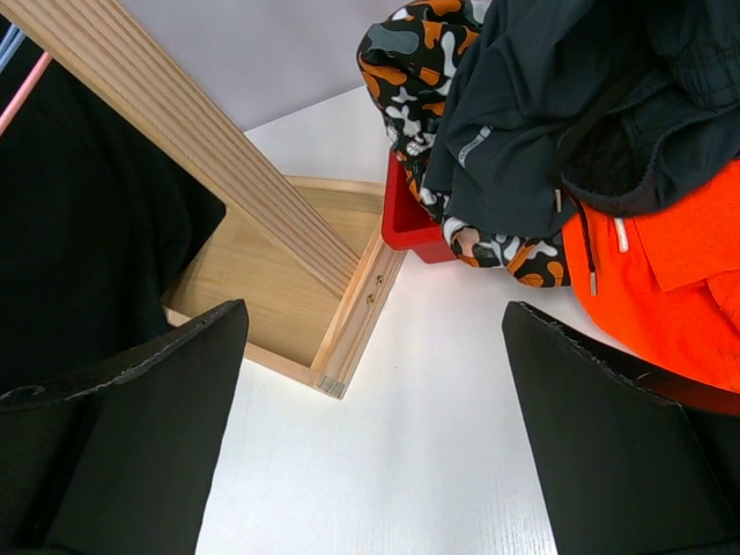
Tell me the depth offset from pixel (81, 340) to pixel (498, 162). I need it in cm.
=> -16.5
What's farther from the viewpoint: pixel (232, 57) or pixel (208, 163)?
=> pixel (232, 57)
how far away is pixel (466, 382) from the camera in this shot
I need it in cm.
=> 41.8
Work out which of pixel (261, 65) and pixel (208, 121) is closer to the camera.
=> pixel (208, 121)
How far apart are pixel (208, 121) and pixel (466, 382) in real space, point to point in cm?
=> 30.5
